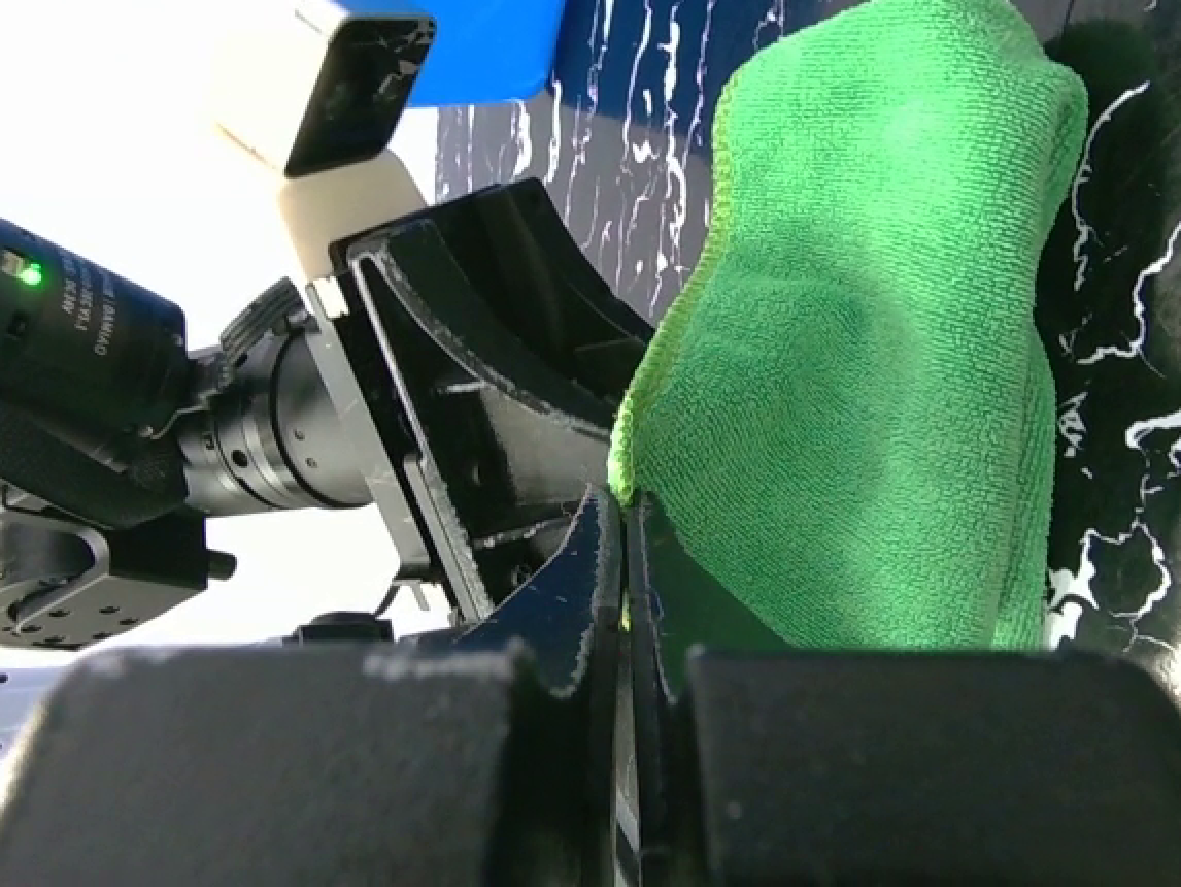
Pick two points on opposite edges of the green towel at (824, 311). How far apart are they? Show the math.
True span ≈ 7.1 cm
Opposite edges: (679, 299), (1033, 329)
Apparent span = √((1033 - 679)² + (329 - 299)²) = 355 px
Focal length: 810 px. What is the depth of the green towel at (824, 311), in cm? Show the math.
Depth = focal length × true span / apparent span = 810 × 7.1 / 355 = 16.2 cm
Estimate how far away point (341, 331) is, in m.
0.19
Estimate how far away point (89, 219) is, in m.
0.65
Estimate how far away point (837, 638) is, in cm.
16.0
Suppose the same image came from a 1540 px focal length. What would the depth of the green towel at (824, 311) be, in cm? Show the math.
Depth = focal length × true span / apparent span = 1540 × 7.1 / 355 = 30.8 cm
